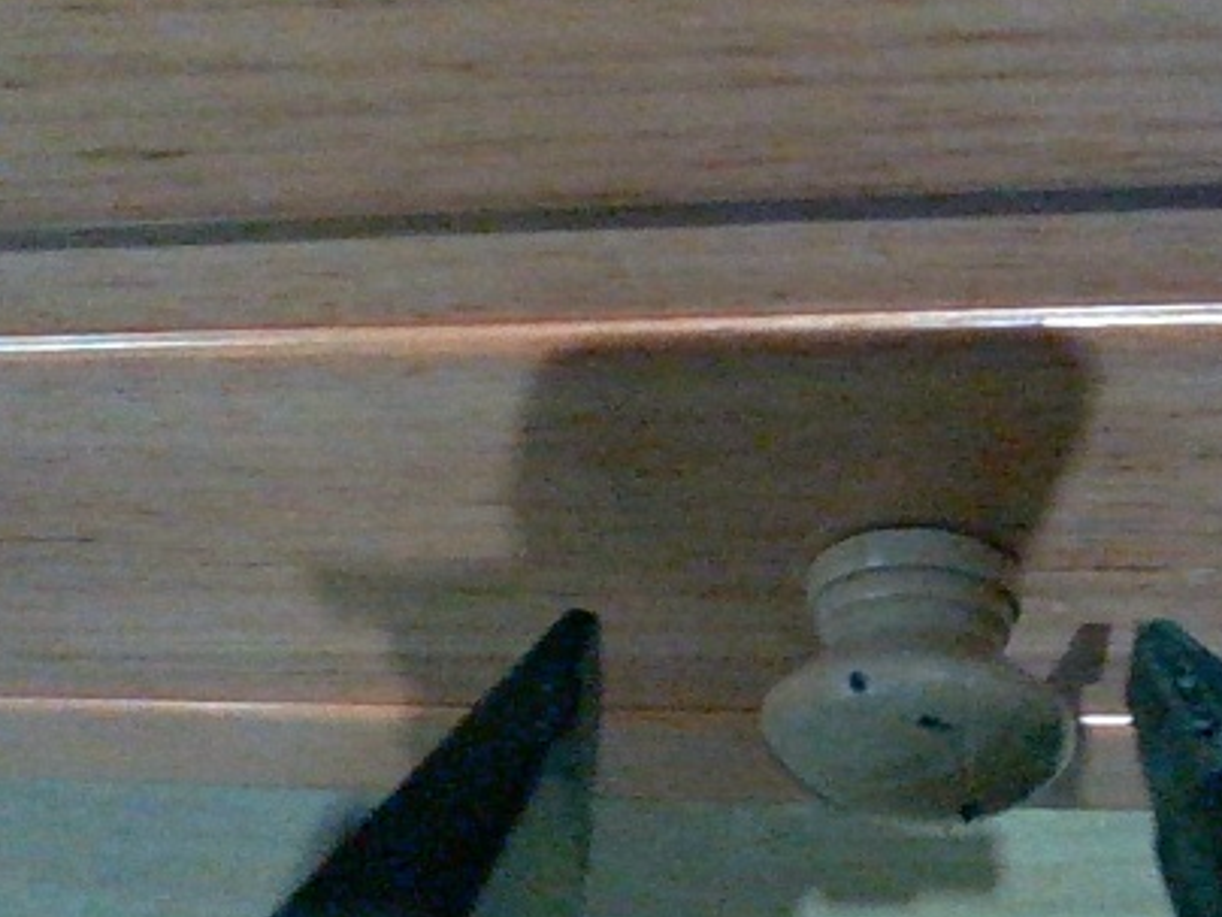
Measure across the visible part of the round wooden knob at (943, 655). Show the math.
True span ~ 2.3 cm
Edges: (889, 815), (982, 541)
Span in the image = sqrt((982 - 889)**2 + (815 - 541)**2) = 289 px
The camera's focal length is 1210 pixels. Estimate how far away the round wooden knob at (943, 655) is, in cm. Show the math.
Depth = focal length * true span / span in the image = 1210 * 2.3 / 289 = 9.6 cm
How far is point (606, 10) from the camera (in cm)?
6.3
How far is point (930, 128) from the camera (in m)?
0.069
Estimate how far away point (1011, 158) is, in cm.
7.1
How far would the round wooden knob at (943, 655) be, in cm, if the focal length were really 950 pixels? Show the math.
Depth = focal length * true span / span in the image = 950 * 2.3 / 289 = 7.6 cm
